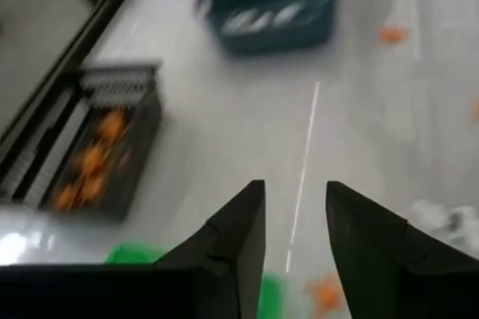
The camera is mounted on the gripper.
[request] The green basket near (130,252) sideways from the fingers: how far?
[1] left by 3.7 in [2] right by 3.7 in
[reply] 1
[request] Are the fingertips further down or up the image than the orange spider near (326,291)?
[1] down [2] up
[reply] 2
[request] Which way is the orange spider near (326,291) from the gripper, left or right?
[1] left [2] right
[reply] 2
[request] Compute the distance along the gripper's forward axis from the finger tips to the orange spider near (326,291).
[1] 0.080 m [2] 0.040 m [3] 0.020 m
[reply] 1
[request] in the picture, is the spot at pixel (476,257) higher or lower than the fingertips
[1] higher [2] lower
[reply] 2
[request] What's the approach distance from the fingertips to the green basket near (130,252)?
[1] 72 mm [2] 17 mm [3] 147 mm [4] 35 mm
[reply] 1
